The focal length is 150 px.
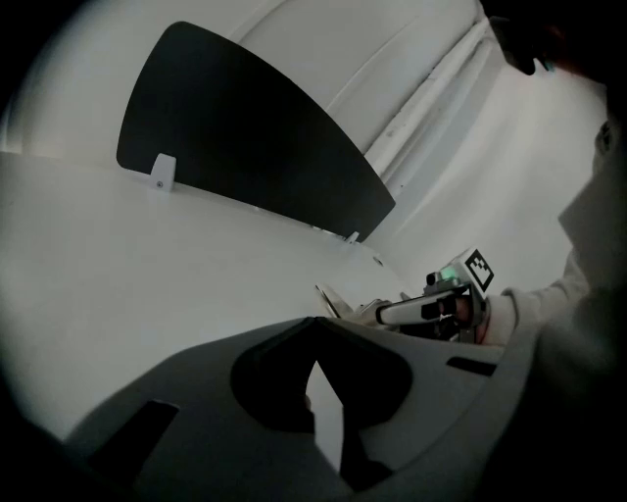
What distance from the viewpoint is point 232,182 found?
0.255 metres

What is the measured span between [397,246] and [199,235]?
919 mm

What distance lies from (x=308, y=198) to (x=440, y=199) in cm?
85.5

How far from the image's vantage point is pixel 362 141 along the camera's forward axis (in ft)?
1.549

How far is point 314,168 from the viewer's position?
0.315m

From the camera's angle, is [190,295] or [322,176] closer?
[190,295]

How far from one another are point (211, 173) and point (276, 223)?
18.7cm

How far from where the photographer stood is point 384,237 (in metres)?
0.835

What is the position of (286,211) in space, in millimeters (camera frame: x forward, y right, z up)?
(364, -72, 95)

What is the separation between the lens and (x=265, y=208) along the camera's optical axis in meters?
0.330

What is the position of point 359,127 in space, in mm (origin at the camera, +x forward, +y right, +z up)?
(425, 156, 427)

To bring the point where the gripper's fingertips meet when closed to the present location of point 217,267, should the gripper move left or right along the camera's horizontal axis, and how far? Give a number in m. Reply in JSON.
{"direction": "left", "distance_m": 0.140}

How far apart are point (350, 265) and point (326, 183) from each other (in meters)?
0.252

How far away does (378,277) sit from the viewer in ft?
1.750

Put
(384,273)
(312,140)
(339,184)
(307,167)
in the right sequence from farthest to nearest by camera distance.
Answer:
(384,273) → (339,184) → (307,167) → (312,140)

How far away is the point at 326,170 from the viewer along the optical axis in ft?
1.092

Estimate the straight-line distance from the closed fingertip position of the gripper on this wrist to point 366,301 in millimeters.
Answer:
285

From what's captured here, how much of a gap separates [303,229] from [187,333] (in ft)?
1.215

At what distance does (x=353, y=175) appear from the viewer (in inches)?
14.97

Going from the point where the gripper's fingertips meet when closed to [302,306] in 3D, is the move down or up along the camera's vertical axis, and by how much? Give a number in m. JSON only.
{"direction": "down", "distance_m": 0.038}

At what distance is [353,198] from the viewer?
446mm

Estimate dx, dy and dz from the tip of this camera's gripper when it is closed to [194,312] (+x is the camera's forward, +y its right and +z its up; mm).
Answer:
(13, -134, -13)

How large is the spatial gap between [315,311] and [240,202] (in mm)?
274

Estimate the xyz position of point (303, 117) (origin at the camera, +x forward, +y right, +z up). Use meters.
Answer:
(0.223, -0.022, 0.247)

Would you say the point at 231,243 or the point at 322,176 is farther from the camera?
the point at 322,176

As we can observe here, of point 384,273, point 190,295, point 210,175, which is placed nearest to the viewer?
point 190,295
